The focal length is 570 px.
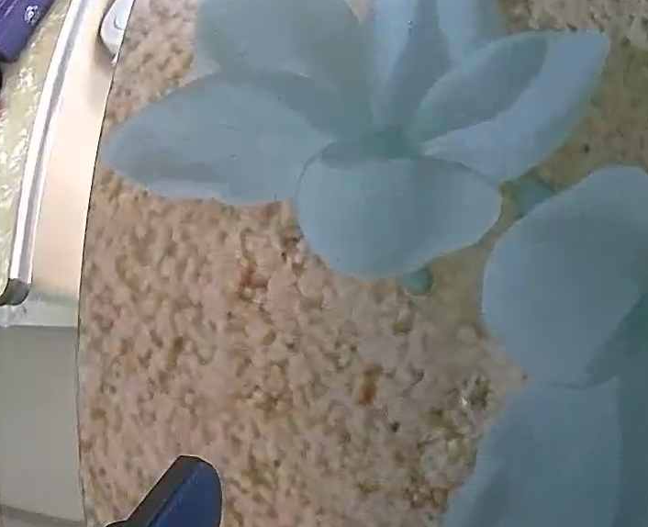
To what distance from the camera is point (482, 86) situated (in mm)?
209

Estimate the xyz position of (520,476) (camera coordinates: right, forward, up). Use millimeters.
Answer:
(67, 181, -76)

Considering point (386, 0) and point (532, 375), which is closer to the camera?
point (532, 375)

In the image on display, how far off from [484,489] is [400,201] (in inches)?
4.26

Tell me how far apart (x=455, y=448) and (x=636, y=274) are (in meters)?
0.095

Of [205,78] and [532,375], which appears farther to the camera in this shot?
[205,78]

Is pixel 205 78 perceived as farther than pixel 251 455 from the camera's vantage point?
Yes

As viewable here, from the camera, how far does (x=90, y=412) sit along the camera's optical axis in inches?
7.94

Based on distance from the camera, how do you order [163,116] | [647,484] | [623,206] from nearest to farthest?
1. [647,484]
2. [623,206]
3. [163,116]

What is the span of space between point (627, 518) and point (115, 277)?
216 mm

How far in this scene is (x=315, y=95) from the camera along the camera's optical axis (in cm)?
21.5

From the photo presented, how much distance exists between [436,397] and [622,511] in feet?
0.279

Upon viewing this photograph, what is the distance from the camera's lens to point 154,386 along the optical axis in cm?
20.1

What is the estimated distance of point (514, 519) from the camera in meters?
0.178

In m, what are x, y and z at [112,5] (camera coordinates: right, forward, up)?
(-0.324, 0.717, 0.366)

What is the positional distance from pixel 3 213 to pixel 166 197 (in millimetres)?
456

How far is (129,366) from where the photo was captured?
0.203 meters

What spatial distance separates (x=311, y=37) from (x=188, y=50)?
0.053m

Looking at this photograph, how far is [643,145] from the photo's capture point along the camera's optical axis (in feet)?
0.650

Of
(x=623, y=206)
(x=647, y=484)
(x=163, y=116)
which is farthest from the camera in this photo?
(x=163, y=116)

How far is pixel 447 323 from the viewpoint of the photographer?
7.62 inches

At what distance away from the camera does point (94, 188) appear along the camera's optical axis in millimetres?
218

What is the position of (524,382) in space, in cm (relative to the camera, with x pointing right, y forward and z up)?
(7.0, 18.7, -4.2)
